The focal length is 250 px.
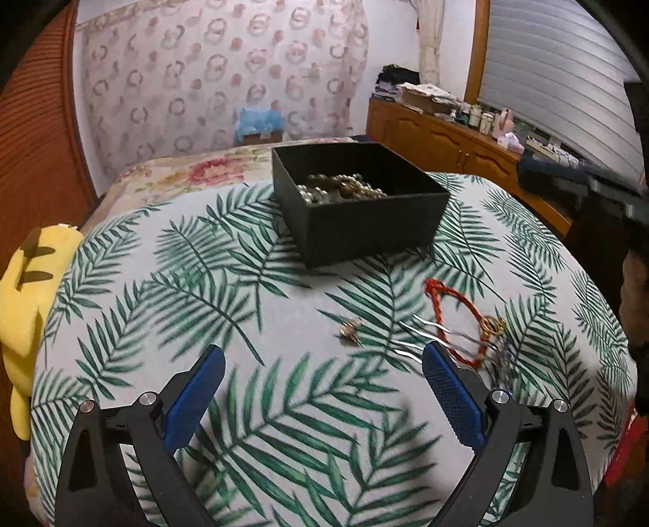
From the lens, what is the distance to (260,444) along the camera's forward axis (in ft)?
0.344

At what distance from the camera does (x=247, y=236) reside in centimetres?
21.5

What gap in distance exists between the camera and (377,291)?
181mm

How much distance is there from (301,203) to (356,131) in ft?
7.438

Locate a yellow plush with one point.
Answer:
(29, 292)

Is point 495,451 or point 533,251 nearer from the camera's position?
point 495,451

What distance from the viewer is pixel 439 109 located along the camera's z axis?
1300 mm

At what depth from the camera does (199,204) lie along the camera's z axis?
24.5 centimetres

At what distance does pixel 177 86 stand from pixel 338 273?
201.9 cm

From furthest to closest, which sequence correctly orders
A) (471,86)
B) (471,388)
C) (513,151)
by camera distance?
(471,86)
(513,151)
(471,388)

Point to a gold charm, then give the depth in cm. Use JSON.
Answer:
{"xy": [494, 324], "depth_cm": 16.4}

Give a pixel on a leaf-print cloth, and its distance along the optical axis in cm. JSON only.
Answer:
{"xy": [202, 283], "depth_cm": 17.5}

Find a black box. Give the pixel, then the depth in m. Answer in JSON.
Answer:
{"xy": [365, 226], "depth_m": 0.177}

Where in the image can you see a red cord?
(450, 320)

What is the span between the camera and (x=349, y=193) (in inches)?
8.84

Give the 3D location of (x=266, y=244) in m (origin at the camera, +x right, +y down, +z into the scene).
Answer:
(-0.049, -0.027, 0.209)

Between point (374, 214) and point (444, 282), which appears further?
point (444, 282)

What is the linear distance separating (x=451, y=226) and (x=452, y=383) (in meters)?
0.220

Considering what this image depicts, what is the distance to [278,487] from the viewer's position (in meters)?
0.090

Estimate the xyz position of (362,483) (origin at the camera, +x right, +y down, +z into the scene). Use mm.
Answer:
(19, 105, 93)

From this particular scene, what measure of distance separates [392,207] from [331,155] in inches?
4.84

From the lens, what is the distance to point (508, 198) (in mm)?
345
